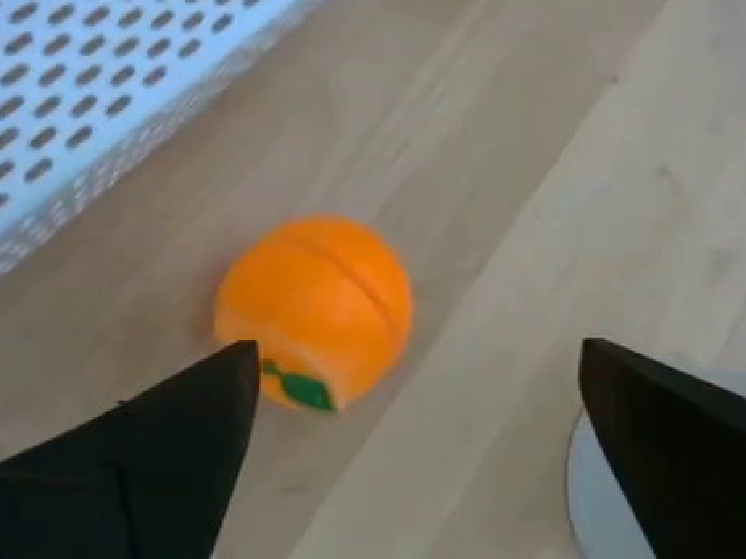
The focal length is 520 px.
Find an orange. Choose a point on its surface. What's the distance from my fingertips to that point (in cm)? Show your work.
Where the fingertips would meet: at (417, 360), depth ≈ 10.9 cm
Orange: at (313, 298), depth ≈ 13.1 cm
Ahead = object depth − fingertip depth = 13.1 − 10.9 = 2.2 cm
Right of the fingertips ≈ -2.4 cm
Down from the fingertips ≈ -1.2 cm
Distance = √(ahead² + right² + down²) = √(2.2² + (-2.4)² + (-1.2)²) = 3.5 cm
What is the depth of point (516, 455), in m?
0.207
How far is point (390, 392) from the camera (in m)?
0.187
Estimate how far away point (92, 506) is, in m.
0.053
